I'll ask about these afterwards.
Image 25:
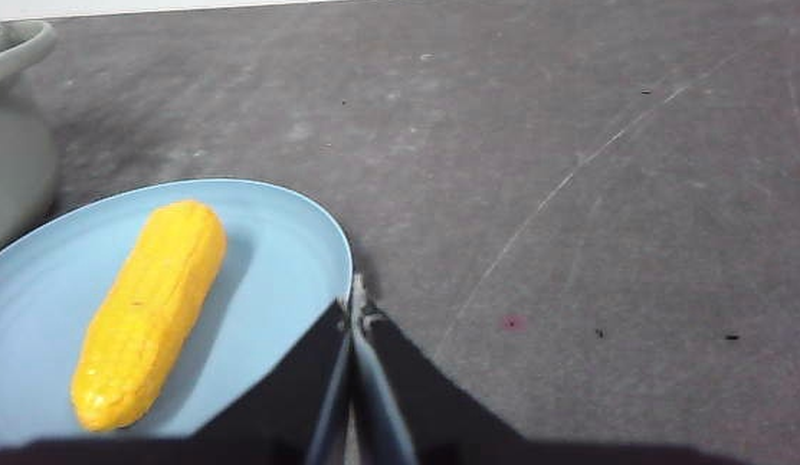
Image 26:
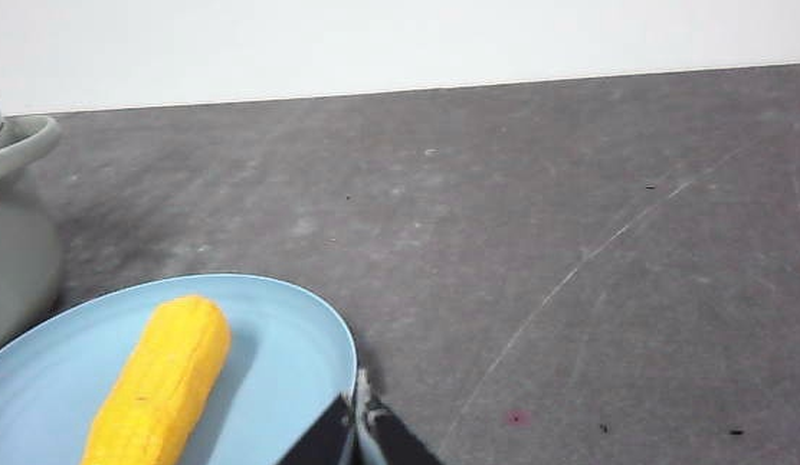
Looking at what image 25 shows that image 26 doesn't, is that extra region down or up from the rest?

down

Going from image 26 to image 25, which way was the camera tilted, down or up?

down

